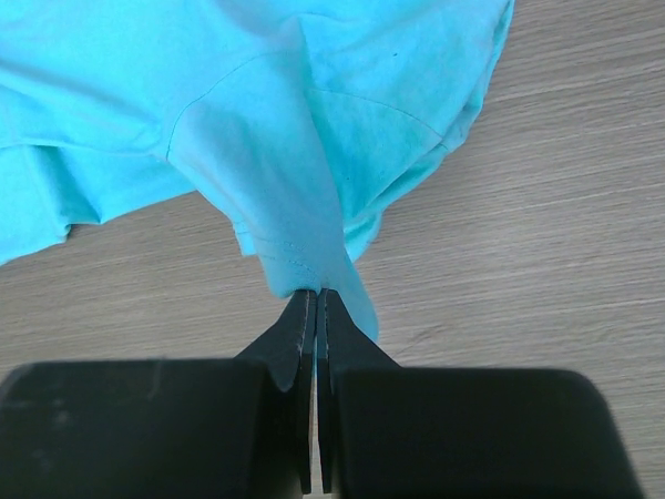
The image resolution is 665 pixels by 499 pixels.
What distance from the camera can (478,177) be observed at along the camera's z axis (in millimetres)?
261

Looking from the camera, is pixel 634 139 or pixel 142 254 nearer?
pixel 634 139

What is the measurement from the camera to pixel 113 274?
303 millimetres

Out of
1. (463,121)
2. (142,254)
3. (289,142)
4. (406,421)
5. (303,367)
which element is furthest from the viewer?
(142,254)

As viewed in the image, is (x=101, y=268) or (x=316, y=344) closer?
(x=316, y=344)

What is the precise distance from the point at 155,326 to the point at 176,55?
0.592 feet

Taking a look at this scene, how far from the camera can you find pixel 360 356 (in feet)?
0.284

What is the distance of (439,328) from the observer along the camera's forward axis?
11.05 inches

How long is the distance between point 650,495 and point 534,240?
0.613 ft

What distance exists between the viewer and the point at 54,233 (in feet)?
0.987

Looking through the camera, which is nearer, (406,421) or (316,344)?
(406,421)

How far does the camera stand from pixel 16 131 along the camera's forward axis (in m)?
0.279

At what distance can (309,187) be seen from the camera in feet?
0.687

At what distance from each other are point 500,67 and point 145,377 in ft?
0.875

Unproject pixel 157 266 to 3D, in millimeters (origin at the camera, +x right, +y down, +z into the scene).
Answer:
(-121, 12, 297)

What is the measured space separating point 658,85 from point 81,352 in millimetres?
411

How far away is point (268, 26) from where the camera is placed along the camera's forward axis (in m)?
0.239

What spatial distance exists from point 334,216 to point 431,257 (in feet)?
0.306

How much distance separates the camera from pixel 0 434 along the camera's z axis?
0.101 feet

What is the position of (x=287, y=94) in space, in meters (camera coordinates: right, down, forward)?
(-0.024, -0.081, 0.227)

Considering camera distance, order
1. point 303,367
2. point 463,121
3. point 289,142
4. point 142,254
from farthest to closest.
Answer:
point 142,254 → point 463,121 → point 289,142 → point 303,367

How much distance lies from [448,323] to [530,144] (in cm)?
11.9

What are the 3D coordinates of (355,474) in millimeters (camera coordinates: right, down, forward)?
(2, 16, 31)
